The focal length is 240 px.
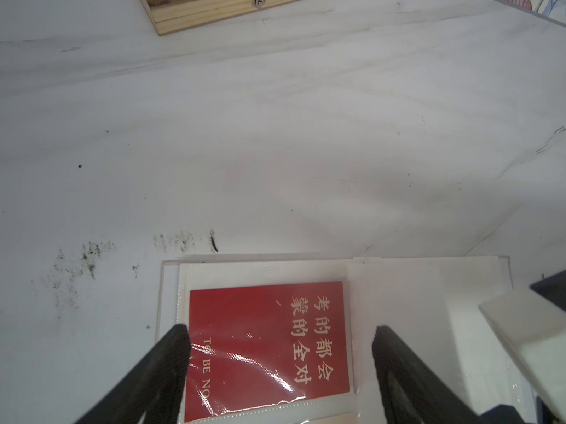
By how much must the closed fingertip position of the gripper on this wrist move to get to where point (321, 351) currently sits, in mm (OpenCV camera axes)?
(34, 75, 130)

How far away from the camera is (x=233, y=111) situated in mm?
254

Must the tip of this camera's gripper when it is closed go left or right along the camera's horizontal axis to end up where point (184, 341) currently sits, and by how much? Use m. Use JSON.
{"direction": "left", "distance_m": 0.040}

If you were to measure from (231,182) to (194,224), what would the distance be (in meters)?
0.052

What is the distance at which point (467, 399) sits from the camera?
253mm

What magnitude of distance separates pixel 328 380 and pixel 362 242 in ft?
0.422

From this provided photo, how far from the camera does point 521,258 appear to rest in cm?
30.9

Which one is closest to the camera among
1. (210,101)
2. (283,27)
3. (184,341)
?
(184,341)

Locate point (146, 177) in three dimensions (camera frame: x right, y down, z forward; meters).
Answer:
(-0.127, -0.030, 0.224)

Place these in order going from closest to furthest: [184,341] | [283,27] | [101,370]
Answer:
[184,341] → [101,370] → [283,27]

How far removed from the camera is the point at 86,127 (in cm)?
22.0

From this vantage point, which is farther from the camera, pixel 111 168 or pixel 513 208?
pixel 513 208

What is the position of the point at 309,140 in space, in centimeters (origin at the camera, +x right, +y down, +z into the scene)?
(3.0, -7.6, 26.8)

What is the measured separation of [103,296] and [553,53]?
2.461 ft

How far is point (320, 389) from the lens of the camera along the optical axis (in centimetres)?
22.1

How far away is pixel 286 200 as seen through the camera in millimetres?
250

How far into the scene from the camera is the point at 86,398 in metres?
0.187

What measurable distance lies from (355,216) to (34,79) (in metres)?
0.330

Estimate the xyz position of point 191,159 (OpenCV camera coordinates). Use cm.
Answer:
(-8.9, -4.8, 23.6)

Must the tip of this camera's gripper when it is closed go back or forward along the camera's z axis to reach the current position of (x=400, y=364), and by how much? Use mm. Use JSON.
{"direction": "back", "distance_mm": 21}

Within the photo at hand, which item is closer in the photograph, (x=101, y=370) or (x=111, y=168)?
(x=101, y=370)

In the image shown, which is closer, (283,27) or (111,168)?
(111,168)

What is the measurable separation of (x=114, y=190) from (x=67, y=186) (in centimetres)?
3.6

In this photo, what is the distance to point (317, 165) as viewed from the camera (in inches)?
10.41

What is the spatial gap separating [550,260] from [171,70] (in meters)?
0.530

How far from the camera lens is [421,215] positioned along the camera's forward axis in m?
0.284

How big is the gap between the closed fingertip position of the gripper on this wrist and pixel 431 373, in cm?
4.9
